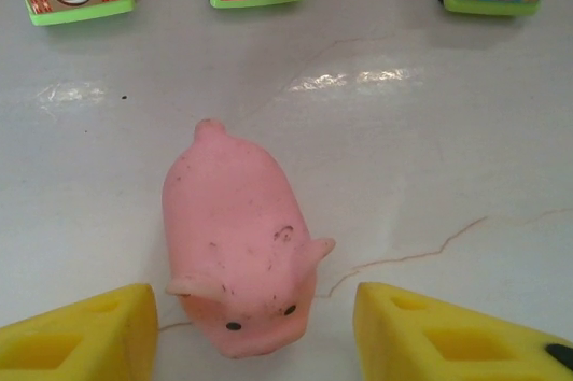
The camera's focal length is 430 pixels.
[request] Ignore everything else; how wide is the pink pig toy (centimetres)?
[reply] about 4.5cm
